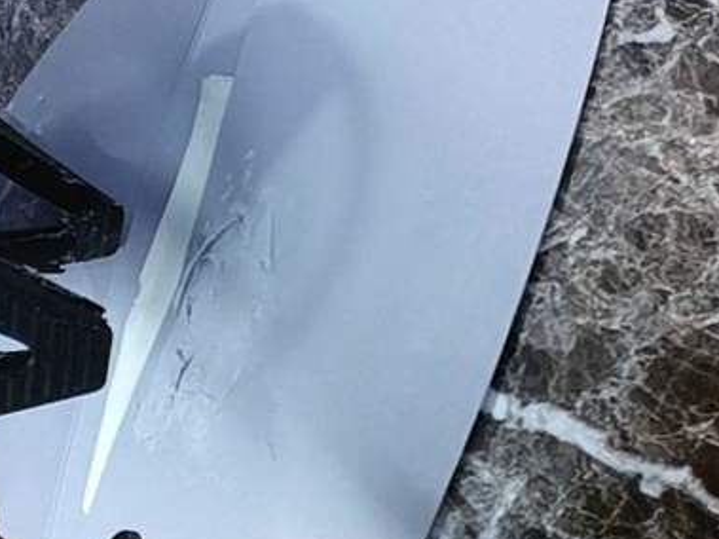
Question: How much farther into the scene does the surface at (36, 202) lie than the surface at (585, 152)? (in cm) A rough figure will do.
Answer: ~5 cm

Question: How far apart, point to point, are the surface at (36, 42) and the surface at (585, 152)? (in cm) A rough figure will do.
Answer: ~21 cm

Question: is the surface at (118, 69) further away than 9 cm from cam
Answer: Yes

